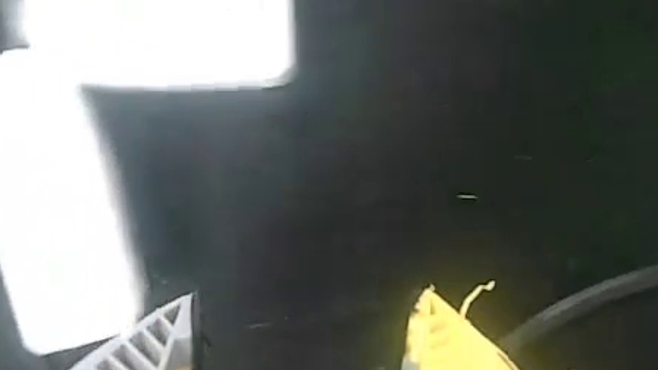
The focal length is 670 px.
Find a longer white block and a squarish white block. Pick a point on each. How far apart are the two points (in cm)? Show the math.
Longer white block: at (49, 219), depth ~ 12.3 cm
Squarish white block: at (160, 2), depth ~ 12.6 cm
Gap across the image ~ 4.6 cm
Depth gap = 12.6 - 12.3 = 0.3 cm
Distance = sqrt(gap across the image**2 + depth gap**2) = sqrt(4.6**2 + 0.3**2) = 4.6 cm
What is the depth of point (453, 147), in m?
0.151
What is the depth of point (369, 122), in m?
0.150
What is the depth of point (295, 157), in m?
0.150
